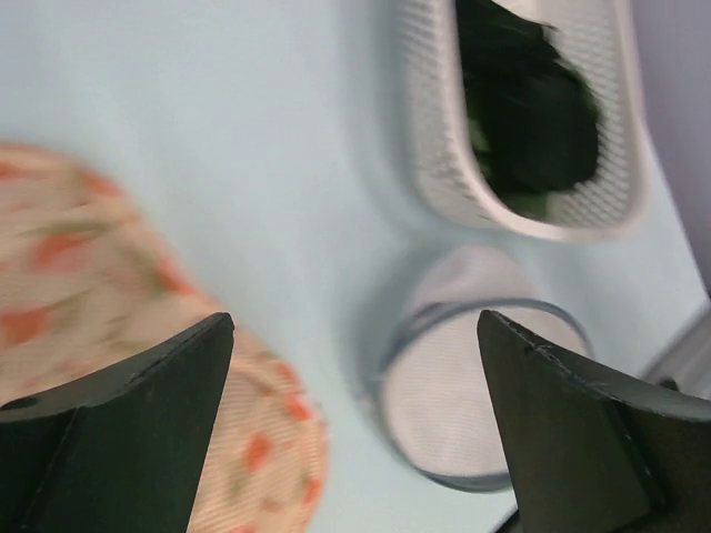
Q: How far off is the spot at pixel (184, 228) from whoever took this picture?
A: 11.4 in.
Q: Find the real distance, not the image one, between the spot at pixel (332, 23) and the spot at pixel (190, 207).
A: 8.0 in.
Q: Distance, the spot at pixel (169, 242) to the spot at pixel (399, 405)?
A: 7.7 in.
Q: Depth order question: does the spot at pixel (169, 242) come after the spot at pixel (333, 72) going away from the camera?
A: No.
